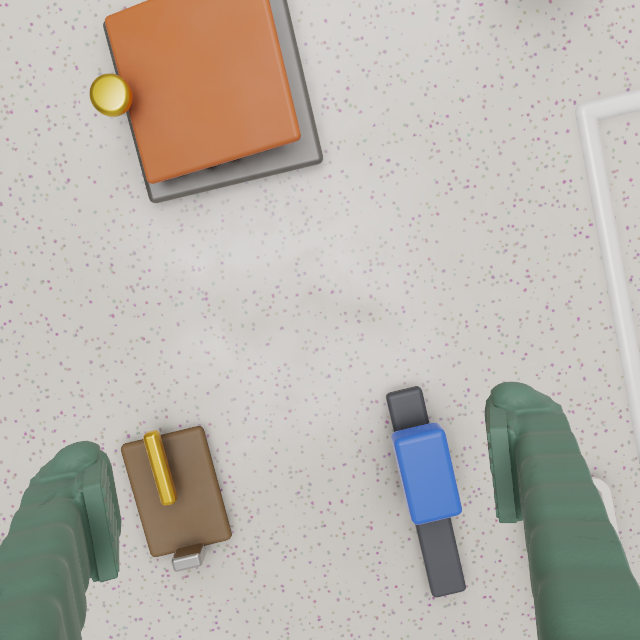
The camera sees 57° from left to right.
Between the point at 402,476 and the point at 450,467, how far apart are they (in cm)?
3.7

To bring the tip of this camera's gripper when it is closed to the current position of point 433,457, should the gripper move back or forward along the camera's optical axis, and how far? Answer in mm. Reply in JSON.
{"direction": "forward", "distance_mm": 209}

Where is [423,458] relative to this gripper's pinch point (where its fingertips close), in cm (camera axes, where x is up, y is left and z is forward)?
(-4.9, -8.4, 20.9)

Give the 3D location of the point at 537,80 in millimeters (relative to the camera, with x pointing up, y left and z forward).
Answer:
(187, -170, 456)

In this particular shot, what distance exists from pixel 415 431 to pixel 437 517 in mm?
67

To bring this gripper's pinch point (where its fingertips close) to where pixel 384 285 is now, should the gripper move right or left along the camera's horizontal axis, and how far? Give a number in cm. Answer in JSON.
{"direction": "right", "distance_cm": 5.9}

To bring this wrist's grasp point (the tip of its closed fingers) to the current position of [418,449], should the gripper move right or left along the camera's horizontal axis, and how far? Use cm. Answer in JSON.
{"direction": "right", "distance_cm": 8.0}

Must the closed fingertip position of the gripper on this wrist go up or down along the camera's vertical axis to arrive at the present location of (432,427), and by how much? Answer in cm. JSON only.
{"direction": "down", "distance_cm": 2.7}

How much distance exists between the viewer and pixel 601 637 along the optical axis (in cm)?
9.1

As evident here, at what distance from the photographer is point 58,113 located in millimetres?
452

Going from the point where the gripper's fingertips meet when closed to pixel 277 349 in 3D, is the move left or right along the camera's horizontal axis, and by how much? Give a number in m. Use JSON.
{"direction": "left", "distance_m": 0.028}

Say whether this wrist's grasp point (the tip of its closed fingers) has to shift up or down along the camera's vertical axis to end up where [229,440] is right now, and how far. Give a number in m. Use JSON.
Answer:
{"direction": "down", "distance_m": 0.045}

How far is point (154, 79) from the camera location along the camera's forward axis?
409 mm

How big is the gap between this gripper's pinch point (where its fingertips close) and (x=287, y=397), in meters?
0.253

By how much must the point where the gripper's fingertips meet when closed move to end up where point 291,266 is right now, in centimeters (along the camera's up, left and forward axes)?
(9.8, 1.6, 24.1)

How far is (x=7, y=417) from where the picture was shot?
1.564 feet

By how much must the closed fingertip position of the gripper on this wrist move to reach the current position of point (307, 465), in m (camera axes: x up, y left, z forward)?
(-0.066, 0.004, 0.259)

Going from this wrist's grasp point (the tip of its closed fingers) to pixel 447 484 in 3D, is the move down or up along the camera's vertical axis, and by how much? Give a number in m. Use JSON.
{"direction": "down", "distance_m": 0.069}

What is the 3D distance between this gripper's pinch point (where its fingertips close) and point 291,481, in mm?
272

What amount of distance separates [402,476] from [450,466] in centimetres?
3.7
